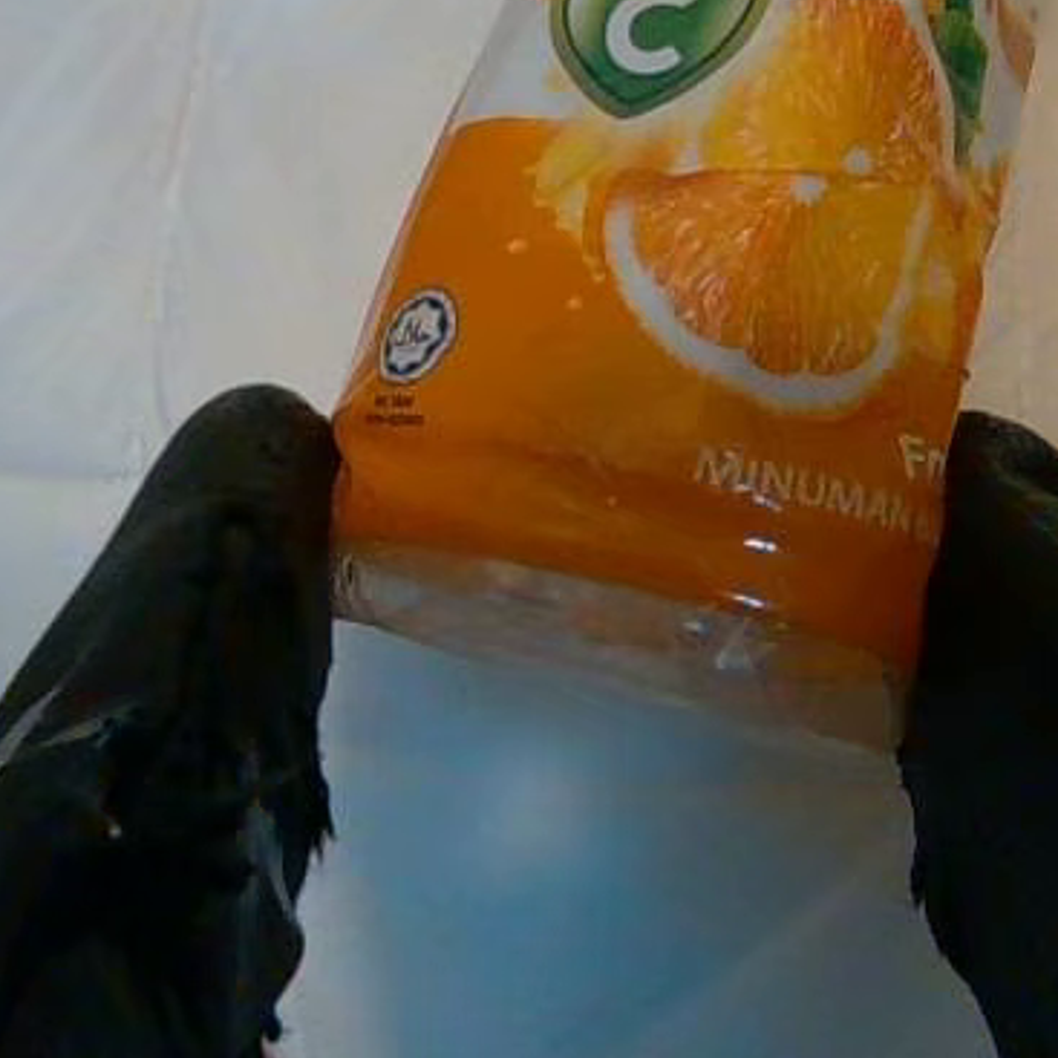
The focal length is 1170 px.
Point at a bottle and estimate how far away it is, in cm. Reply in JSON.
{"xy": [644, 419], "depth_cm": 7.9}
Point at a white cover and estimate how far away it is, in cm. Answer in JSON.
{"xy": [41, 159], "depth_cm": 16.0}
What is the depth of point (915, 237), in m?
0.08
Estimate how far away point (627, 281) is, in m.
0.08
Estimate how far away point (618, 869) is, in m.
0.12
